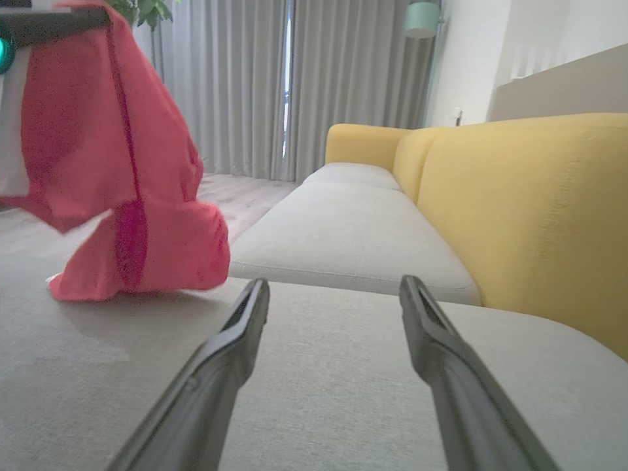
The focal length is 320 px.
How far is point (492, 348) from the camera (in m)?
0.373
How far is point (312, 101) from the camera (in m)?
3.481
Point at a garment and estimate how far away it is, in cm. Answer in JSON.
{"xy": [95, 152], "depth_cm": 27.2}
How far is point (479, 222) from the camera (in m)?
0.789
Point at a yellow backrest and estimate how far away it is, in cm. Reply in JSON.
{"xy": [572, 200], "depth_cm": 52.1}
